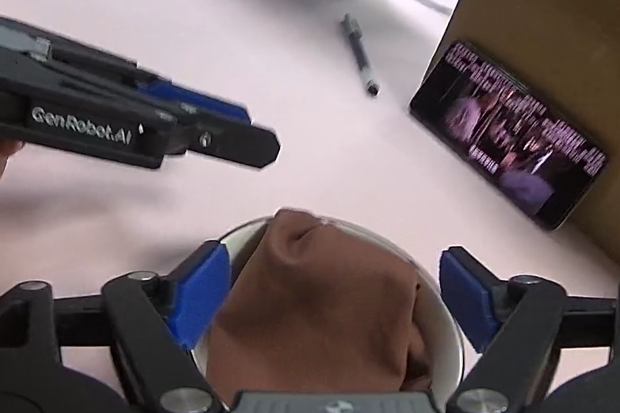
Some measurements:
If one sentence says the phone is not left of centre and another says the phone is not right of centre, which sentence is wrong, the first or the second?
the second

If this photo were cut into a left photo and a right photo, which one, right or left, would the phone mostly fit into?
right

